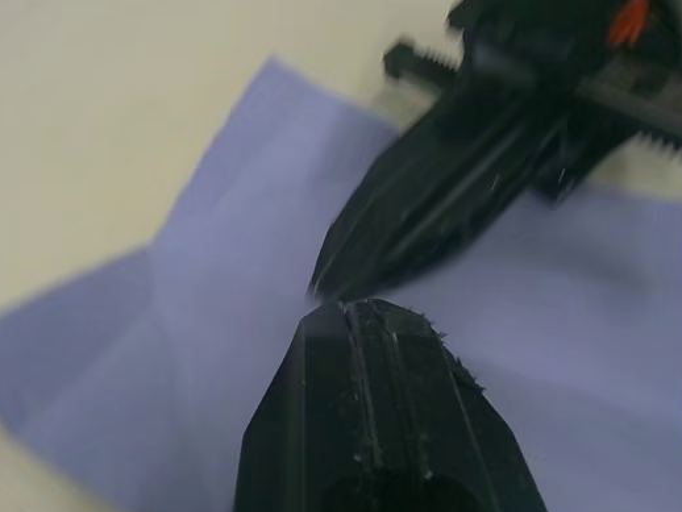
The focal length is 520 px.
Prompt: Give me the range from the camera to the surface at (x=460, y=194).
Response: 12.2 centimetres.

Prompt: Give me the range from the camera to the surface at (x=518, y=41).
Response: 12.2 centimetres.

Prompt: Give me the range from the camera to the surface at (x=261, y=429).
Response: 6.2 centimetres.

